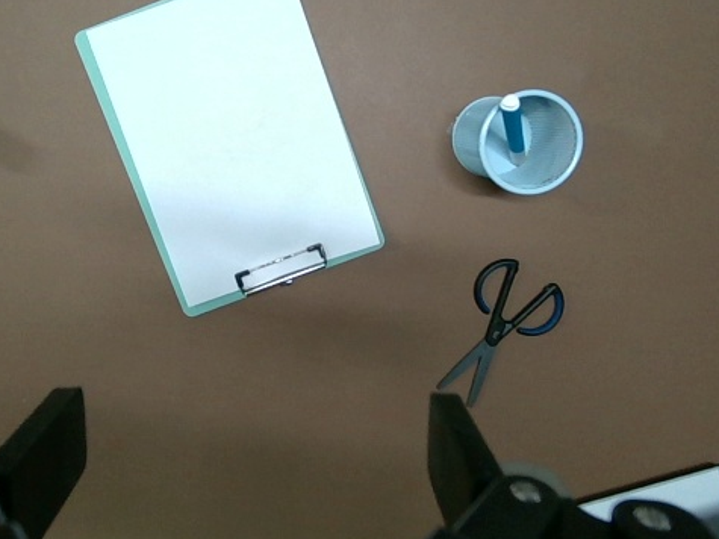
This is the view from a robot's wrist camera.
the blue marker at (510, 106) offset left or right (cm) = 18 to the right
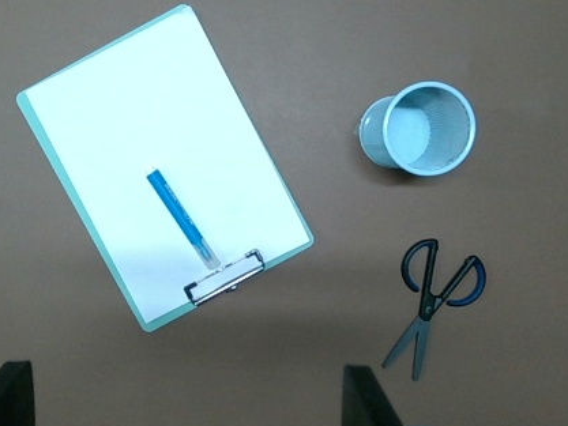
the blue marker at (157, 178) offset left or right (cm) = 6 to the left
